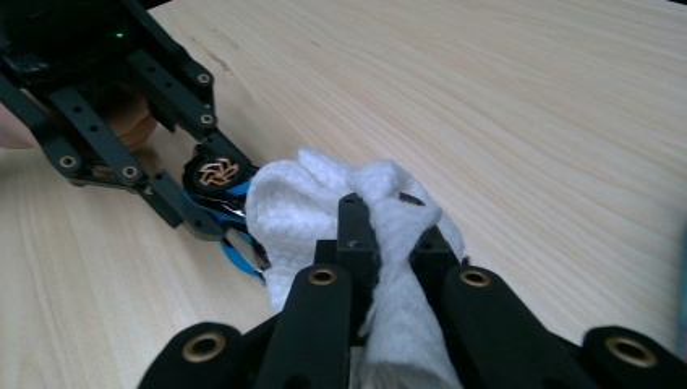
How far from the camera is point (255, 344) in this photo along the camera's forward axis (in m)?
0.061

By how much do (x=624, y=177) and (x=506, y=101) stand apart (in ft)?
0.293

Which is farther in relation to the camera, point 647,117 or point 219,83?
point 219,83

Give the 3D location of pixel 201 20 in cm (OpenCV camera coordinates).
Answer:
(-15.9, -19.5, 39.3)

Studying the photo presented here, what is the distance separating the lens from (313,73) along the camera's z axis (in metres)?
0.302

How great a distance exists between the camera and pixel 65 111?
151mm

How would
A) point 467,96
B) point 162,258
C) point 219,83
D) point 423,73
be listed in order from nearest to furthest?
1. point 162,258
2. point 467,96
3. point 423,73
4. point 219,83

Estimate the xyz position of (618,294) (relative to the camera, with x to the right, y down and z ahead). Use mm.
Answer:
(129, 47, 164)

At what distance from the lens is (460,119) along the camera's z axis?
0.247 meters

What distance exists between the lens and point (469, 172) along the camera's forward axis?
21.8cm

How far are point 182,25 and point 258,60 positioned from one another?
0.139 metres

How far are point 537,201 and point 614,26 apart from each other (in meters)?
0.212

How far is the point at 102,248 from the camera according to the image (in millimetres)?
213

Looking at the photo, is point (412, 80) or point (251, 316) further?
point (412, 80)

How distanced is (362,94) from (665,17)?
26.7 centimetres

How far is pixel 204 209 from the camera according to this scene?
0.156 meters

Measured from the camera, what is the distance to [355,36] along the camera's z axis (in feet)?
1.093
